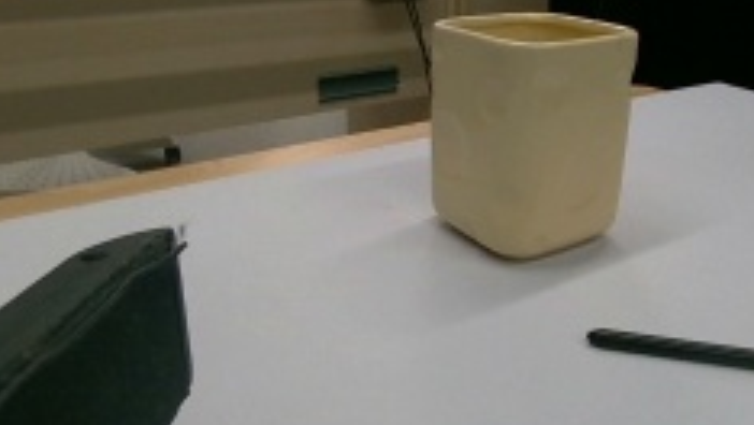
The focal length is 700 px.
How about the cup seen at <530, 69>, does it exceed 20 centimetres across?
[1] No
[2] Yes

1

